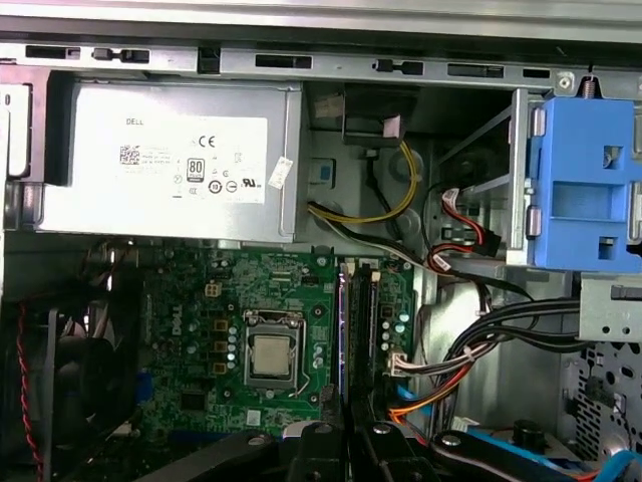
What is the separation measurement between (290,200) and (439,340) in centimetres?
22.4

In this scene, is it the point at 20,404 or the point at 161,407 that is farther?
the point at 161,407

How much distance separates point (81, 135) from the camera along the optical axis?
0.657ft

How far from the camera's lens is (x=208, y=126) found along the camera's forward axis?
19.8 centimetres

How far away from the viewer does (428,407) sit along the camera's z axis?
29.9 cm

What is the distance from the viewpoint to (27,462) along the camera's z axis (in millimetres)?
202

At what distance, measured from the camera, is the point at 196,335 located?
0.342 m

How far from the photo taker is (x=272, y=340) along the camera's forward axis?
1.098 ft

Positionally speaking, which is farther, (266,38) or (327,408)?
(266,38)

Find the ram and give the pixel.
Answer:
(341,332)

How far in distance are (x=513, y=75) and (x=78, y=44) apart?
0.209m

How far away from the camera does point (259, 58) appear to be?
0.189m

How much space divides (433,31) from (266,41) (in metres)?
0.078

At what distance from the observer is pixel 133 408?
0.939 ft

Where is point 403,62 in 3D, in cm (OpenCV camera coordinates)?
(4.0, -8.7, 18.8)

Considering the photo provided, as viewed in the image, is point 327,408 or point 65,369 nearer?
point 327,408

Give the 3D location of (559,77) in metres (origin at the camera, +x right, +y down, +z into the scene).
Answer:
(0.114, -0.080, 0.188)

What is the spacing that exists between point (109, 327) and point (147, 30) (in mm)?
185
